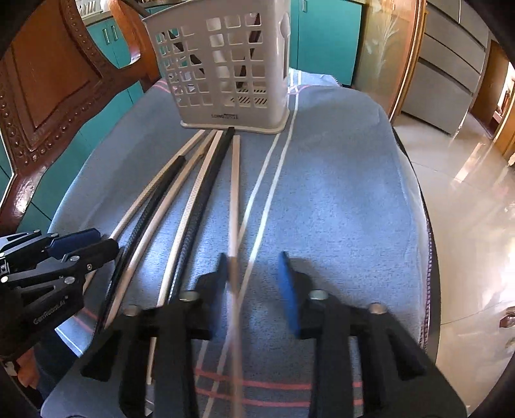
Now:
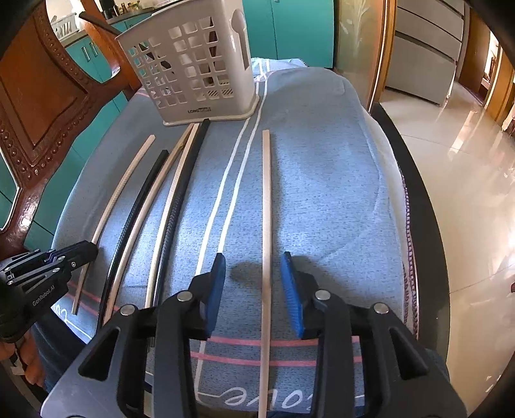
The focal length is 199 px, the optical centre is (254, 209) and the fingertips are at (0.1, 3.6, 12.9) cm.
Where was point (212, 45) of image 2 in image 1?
[253, 46]
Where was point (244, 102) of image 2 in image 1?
[276, 115]
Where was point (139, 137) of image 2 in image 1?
[153, 134]
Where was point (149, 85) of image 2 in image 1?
[171, 78]
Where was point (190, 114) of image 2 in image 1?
[214, 119]
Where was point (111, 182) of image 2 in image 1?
[117, 182]
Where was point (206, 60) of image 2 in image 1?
[243, 62]
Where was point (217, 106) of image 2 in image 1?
[245, 115]
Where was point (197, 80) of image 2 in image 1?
[228, 82]
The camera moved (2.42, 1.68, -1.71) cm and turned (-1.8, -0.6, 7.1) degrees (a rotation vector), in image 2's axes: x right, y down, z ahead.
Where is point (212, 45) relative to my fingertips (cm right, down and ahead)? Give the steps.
In image 1: (253, 46)
Lens distortion: too large to triangulate
Depth ≈ 13.9 cm
Right of the camera ≈ -4.0 cm
Down from the camera ≈ -15.8 cm
From the fingertips = (right, down, depth) - fingertips = (-4.0, -15.8, 13.9) - (0.1, 3.6, 12.9) = (-4.1, -19.4, 1.0) cm
Between the fingers? no
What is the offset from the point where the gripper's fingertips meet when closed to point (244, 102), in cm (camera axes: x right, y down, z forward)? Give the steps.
In image 1: (276, 115)
Lens distortion: too large to triangulate
Depth ≈ 20.7 cm
Right of the camera ≈ -1.2 cm
Down from the camera ≈ -12.4 cm
From the fingertips = (right, down, depth) - fingertips = (-1.2, -12.4, 20.7) - (0.1, 3.6, 12.9) = (-1.3, -16.0, 7.8) cm
Between the fingers? no
